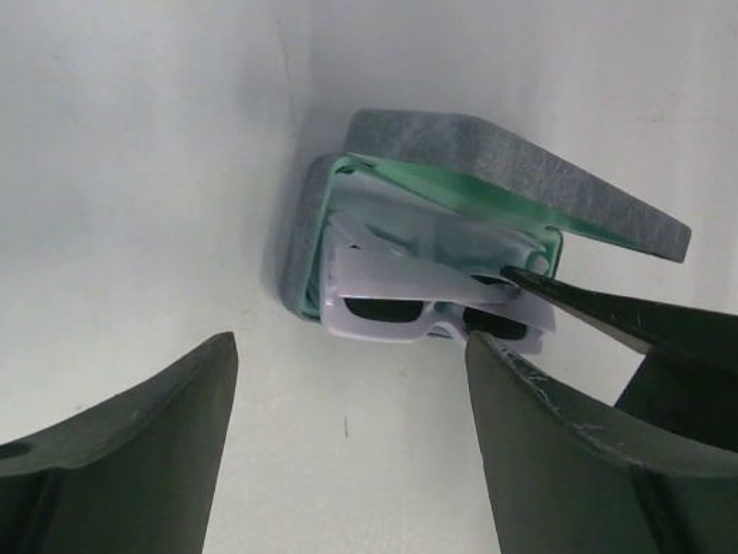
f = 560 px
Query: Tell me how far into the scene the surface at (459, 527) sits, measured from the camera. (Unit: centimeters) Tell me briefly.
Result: It's about 33.2 centimeters away.
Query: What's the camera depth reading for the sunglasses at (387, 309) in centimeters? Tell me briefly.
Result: Around 23.3 centimeters.
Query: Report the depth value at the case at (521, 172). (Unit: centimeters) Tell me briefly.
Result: I'd say 17.4 centimeters.
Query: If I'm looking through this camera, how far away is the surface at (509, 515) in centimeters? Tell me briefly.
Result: About 11.1 centimeters from the camera.
